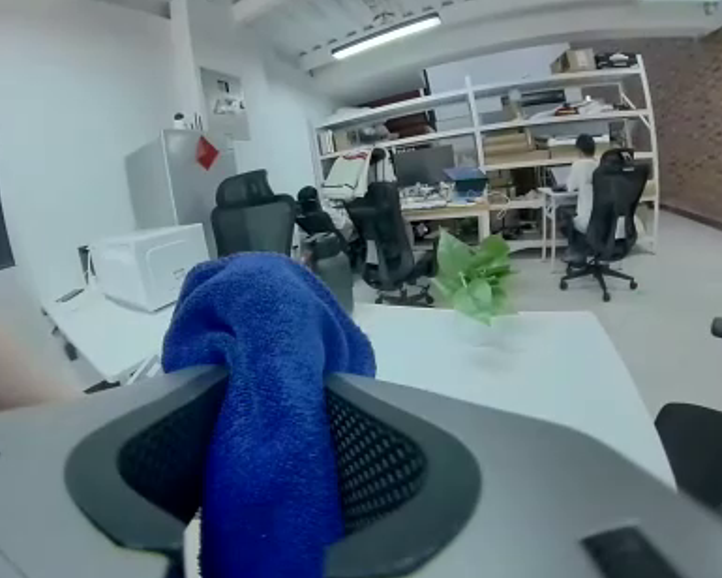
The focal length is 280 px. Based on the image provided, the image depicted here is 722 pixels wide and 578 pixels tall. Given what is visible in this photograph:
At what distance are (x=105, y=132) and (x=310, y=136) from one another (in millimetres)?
2578

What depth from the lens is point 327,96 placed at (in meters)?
3.637

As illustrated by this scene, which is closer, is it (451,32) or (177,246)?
(177,246)

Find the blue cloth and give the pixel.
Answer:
(269,376)

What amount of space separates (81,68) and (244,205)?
4.651 ft

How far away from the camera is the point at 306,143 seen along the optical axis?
319.8 centimetres

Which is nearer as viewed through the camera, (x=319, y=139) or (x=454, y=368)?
(x=454, y=368)

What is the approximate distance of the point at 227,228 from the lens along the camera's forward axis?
4.416ft

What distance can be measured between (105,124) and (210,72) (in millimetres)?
935

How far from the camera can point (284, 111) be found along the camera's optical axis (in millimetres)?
2717

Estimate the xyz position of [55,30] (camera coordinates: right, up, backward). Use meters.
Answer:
(-1.680, 1.455, -0.554)

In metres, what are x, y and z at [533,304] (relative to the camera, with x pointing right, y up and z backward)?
(1.322, -0.156, -2.171)

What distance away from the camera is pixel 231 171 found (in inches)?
57.45

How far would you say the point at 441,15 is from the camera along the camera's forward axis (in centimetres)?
234.6

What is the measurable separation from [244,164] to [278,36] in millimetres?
1815

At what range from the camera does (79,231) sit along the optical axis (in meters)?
1.064

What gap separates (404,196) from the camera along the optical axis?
280.5 cm

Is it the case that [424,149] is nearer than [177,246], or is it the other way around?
[177,246]
